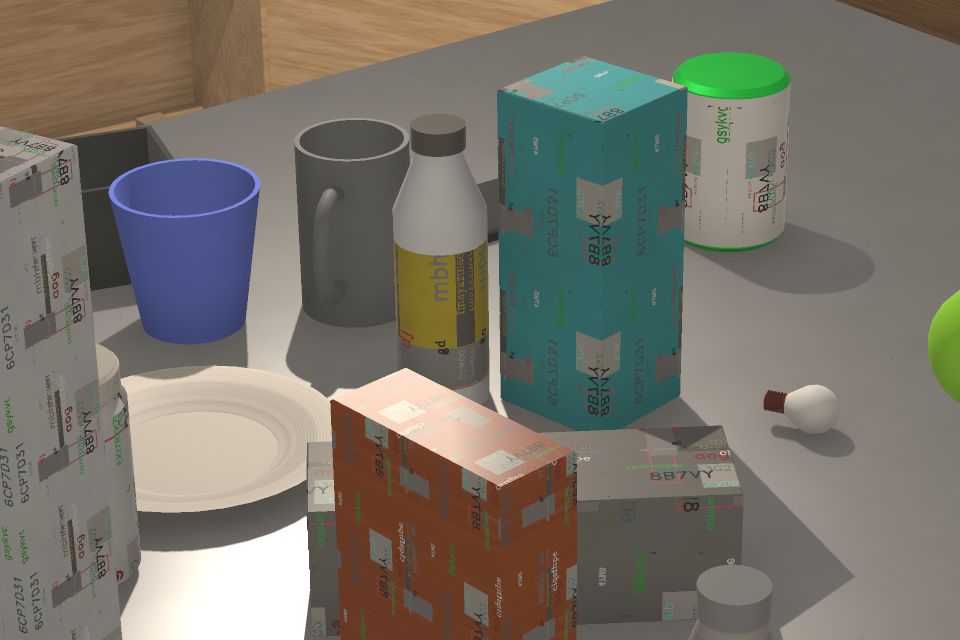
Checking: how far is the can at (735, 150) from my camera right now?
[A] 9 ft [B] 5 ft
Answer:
B
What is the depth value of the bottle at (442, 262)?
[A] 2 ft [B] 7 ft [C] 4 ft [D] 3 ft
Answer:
C
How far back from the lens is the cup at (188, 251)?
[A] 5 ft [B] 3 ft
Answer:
A
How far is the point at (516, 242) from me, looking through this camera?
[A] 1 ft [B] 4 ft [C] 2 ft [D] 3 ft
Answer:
B
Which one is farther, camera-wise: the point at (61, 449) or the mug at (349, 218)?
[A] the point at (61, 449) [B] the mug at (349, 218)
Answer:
B
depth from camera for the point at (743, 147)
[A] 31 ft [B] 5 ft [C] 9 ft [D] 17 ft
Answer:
B
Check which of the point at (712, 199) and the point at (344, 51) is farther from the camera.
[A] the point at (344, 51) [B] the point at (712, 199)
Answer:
A
